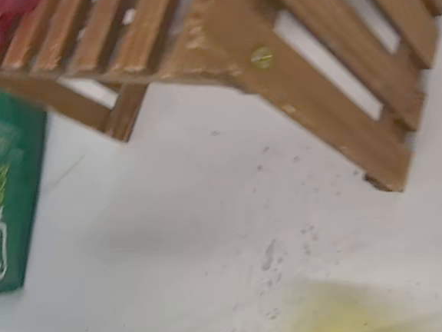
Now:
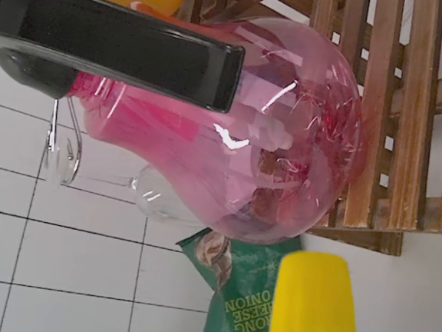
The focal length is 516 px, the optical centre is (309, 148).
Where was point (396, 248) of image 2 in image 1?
[124, 133]
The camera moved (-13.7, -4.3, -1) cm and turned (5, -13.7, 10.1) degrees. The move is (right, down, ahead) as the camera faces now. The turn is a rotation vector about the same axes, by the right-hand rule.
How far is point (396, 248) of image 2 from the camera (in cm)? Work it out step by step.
In image 1: (124, 133)
Lens distortion: small, but non-square pixels can throw off triangulation
Depth by eye ≈ 51.7 cm
